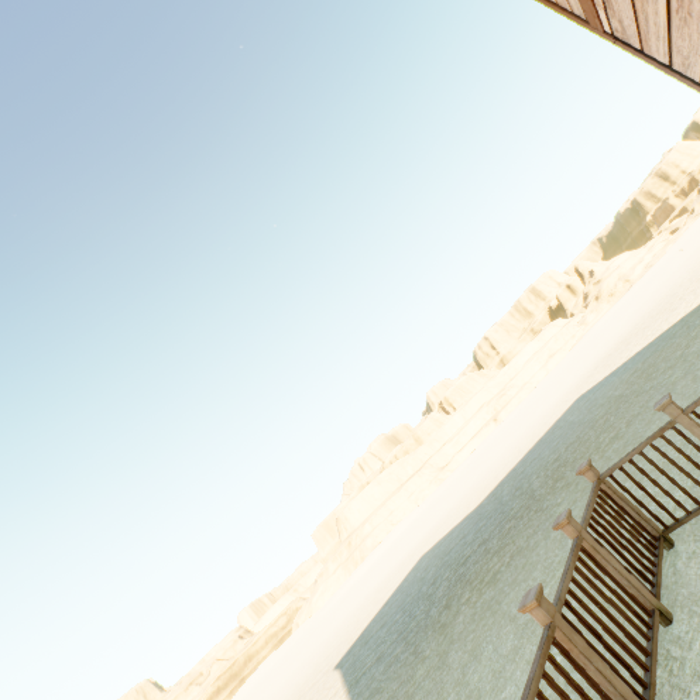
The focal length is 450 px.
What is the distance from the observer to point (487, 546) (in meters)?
11.0

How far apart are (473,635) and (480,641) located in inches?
18.3

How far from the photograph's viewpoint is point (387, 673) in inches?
372

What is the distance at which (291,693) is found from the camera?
68.4ft

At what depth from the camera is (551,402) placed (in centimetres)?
3025

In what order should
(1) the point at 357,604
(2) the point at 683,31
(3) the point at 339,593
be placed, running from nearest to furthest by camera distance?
(2) the point at 683,31 → (1) the point at 357,604 → (3) the point at 339,593

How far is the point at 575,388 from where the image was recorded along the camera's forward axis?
24.2m

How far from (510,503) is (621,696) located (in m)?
11.1

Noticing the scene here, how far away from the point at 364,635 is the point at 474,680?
12232 mm

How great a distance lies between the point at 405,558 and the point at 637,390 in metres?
20.7

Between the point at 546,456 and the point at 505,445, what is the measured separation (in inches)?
813

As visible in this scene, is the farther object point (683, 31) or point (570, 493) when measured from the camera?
point (570, 493)

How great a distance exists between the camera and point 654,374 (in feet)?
34.8

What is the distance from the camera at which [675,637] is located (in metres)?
3.25

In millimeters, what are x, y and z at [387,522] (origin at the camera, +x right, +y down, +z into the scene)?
(6850, 29345, 78359)

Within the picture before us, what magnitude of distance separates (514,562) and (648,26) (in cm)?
804

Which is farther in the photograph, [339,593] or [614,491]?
[339,593]

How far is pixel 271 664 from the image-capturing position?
68.9 metres

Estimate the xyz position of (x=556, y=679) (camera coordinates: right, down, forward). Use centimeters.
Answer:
(190, 299, 414)

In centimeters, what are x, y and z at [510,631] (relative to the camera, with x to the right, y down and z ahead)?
(210, 362, 587)

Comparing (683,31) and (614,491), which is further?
(614,491)

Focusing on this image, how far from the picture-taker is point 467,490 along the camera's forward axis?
97.0 feet

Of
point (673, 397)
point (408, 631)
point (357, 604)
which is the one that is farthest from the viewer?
point (357, 604)
